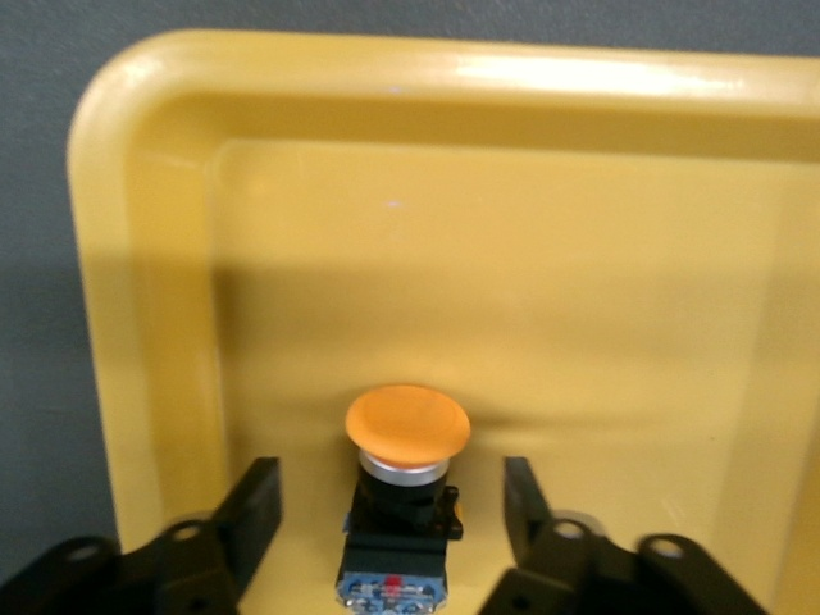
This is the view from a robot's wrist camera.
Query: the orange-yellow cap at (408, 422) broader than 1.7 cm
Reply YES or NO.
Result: YES.
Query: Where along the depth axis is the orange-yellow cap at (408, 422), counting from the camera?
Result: About 15 cm.
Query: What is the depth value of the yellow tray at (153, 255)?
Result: 14 cm or so.
